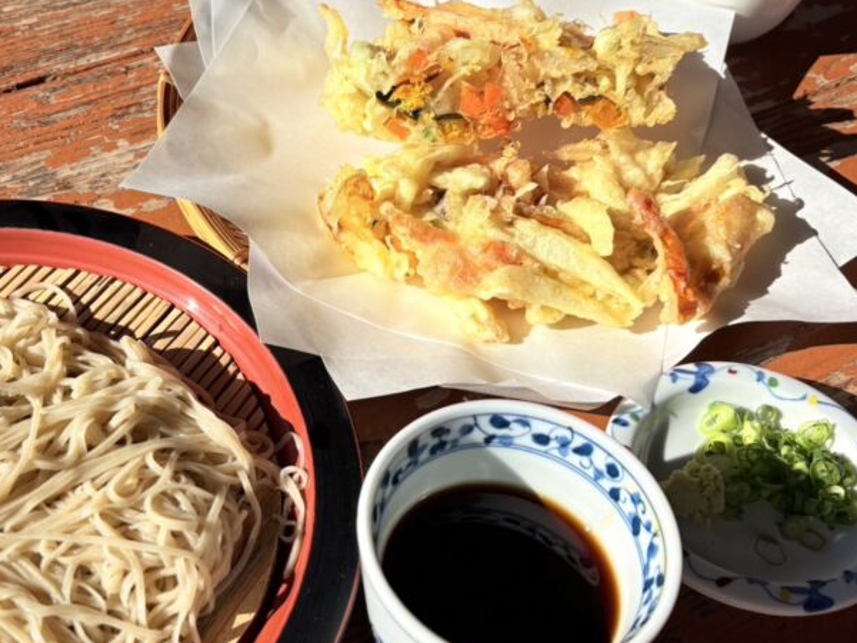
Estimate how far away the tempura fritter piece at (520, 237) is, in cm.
46.3
